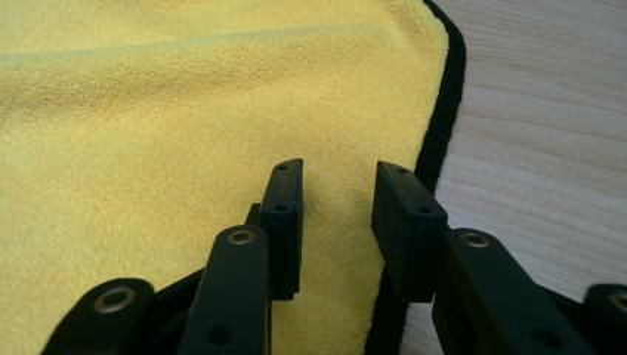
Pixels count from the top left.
From the camera's viewpoint, the closer of the spot at (546,105) and the spot at (166,68) is the spot at (166,68).
From the camera's viewpoint, the closer of the spot at (519,156) and the spot at (96,150) is the spot at (96,150).
From the camera's viewpoint, the closer of the spot at (286,68) and the spot at (111,219) is the spot at (111,219).
The spot at (52,108) lies at roughly 10.9 cm from the camera.
Taking depth into account, the spot at (519,156) and the spot at (166,68) are 13.9 cm apart.
From the spot at (96,150) to the spot at (111,219) it is 2.6 cm.
The segment joining the spot at (546,105) and the spot at (286,68) has a length of 11.3 cm.
